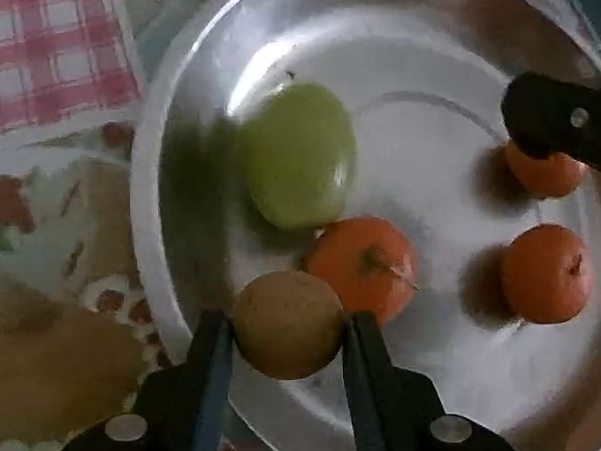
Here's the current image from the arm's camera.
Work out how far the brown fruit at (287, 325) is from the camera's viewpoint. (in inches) 4 in
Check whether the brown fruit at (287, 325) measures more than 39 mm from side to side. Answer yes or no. No
